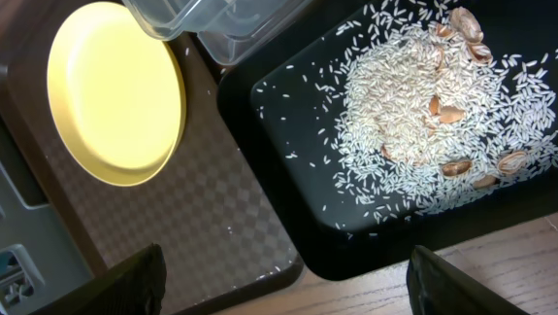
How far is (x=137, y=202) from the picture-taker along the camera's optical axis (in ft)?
1.204

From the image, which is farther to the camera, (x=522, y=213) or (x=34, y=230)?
(x=34, y=230)

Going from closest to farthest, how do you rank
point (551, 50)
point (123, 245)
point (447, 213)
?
point (551, 50) → point (447, 213) → point (123, 245)

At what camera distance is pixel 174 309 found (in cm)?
38.2

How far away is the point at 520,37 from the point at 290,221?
208 millimetres

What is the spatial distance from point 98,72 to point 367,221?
1.047ft

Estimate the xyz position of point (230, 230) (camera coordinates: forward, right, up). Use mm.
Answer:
(324, -50, -75)

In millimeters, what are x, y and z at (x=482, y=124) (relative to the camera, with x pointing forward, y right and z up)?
(218, 143, 23)

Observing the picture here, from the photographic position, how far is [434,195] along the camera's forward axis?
24.2 centimetres

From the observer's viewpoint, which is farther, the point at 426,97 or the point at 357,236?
the point at 357,236

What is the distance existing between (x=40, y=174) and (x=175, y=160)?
0.738ft

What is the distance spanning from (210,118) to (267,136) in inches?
2.46

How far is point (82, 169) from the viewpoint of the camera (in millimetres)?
391

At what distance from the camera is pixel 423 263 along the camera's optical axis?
8.9 centimetres

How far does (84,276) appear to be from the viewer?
41.4 cm

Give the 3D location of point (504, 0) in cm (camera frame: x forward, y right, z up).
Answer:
(19.9, 14.5, 10.1)

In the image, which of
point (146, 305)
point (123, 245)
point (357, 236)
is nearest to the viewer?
point (146, 305)

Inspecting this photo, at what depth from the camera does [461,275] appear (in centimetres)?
7.5

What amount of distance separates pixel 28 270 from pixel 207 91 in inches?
12.28

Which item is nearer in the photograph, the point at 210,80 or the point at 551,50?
the point at 551,50

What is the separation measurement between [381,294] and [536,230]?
12.8cm

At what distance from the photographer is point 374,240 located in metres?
0.266

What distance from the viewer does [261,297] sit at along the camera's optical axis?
1.054 ft
